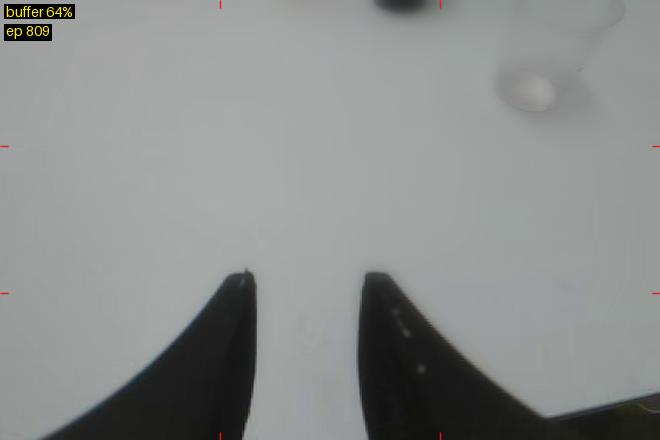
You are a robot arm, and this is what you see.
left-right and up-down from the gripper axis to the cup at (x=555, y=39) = 17.2 centimetres right, 2.0 centimetres up.
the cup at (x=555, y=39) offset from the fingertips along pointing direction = 29.3 centimetres.
